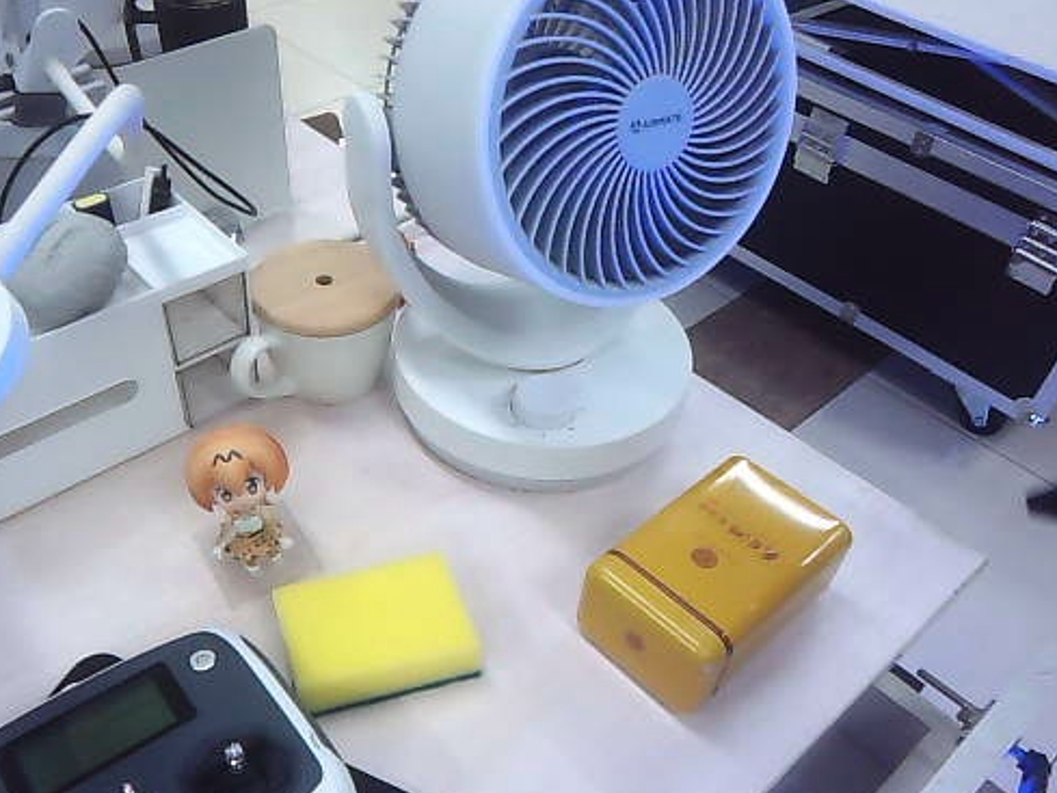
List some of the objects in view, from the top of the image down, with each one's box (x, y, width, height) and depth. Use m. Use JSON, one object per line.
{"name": "gray stone", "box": [6, 205, 122, 128], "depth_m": 0.558}
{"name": "white mug", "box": [229, 311, 164, 93], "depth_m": 0.670}
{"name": "anime figurine", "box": [184, 424, 110, 149], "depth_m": 0.531}
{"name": "yellow tin box", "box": [579, 456, 273, 255], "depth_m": 0.511}
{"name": "yellow sponge", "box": [272, 553, 210, 160], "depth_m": 0.532}

